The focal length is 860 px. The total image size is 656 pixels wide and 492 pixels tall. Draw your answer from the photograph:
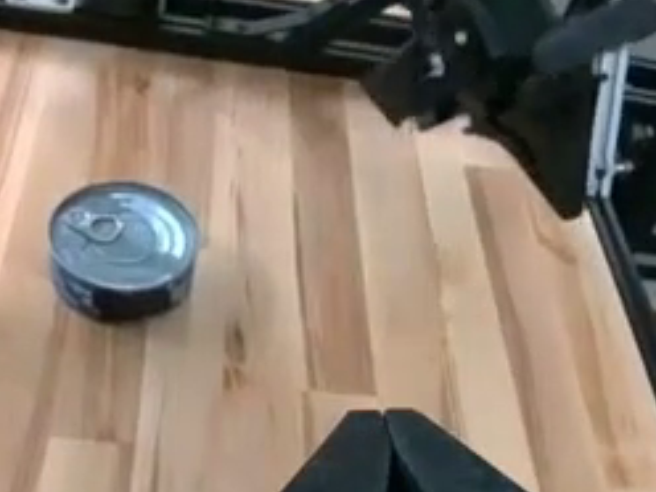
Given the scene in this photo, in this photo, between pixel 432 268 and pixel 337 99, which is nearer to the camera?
pixel 432 268

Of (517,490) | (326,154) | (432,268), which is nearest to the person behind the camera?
(517,490)

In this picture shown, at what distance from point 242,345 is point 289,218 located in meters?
0.12

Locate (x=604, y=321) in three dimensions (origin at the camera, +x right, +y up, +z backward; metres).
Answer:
(0.185, -0.051, -0.575)

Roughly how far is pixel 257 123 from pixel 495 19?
0.24 meters

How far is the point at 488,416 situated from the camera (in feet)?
1.64

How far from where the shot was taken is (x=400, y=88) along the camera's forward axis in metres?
0.46

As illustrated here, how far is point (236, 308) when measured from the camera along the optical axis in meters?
0.52

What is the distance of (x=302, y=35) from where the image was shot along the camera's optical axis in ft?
2.26

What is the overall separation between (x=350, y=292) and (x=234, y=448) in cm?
13.9

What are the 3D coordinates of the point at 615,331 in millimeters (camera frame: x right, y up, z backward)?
(190, -58, -569)

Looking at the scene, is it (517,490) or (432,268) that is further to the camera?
(432,268)

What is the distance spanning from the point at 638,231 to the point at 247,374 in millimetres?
499

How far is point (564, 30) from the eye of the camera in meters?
0.41

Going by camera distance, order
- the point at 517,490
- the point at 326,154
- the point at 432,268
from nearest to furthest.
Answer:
the point at 517,490
the point at 432,268
the point at 326,154

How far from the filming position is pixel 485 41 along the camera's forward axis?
44.4 centimetres

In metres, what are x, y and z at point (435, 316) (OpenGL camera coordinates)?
(0.068, -0.045, -0.546)

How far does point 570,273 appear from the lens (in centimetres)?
59.9

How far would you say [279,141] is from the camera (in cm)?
63.5

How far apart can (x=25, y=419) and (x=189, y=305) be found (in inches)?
4.66

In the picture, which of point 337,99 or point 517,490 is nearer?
point 517,490

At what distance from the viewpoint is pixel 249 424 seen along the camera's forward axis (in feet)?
1.51

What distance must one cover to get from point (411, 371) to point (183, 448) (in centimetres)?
14.6
